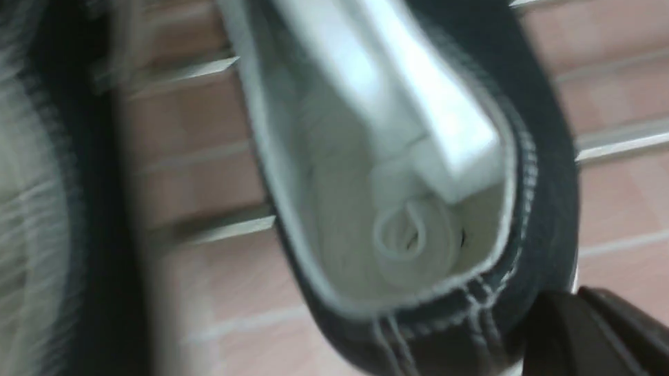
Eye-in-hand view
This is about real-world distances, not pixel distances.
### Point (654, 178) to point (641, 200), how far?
Just about 1.1 cm.

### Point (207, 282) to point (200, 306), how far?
Just about 1.0 cm.

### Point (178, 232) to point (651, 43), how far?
Just about 22.1 cm.

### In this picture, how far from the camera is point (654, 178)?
Its depth is about 25.2 cm.

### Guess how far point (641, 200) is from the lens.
Roughly 24.9 cm from the viewpoint.

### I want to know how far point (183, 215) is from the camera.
Estimated at 26.7 cm.

